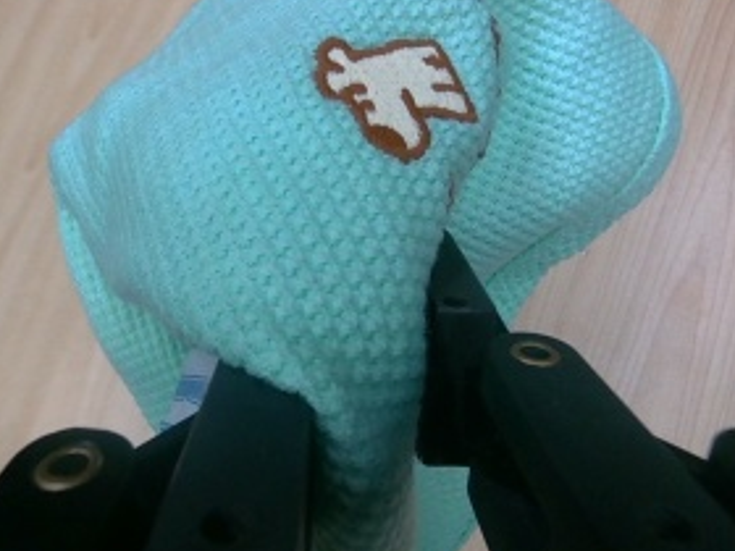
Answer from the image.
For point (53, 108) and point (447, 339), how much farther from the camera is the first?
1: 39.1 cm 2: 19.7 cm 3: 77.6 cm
2
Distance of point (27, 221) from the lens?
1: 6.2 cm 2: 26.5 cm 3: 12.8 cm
2
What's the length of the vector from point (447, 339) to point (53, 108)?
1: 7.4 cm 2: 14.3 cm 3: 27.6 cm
3
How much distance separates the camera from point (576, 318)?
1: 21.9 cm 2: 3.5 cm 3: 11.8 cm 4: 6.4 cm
1
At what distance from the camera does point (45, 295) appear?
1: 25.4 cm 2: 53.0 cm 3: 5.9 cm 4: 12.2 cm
1
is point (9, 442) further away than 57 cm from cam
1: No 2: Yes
1
